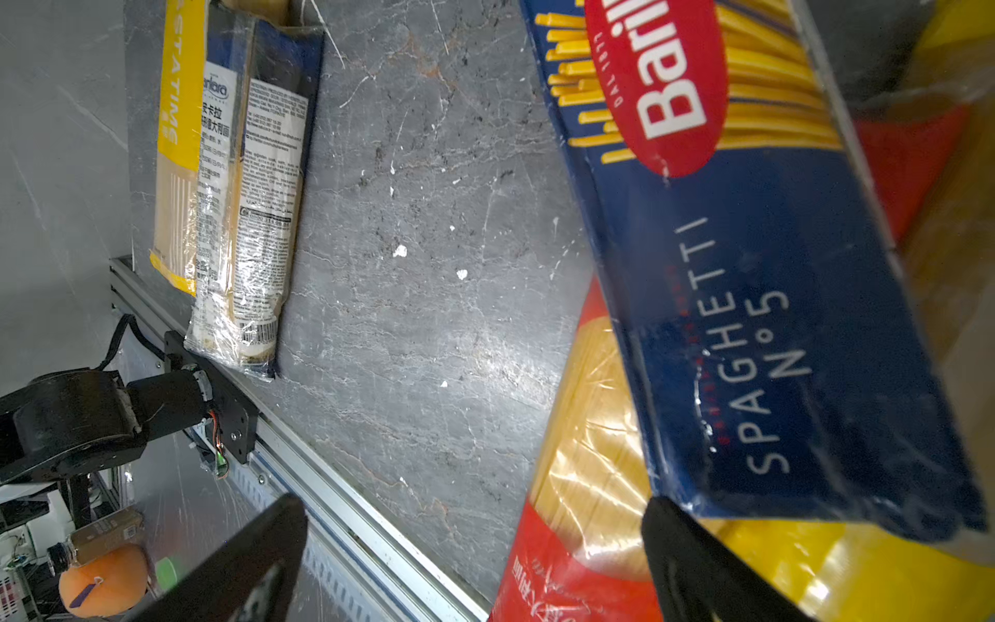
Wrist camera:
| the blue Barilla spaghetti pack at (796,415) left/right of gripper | right |
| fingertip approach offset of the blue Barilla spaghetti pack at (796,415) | 0.007 meters |
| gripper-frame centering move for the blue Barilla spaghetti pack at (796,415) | 0.081 meters right, then 0.025 meters up |
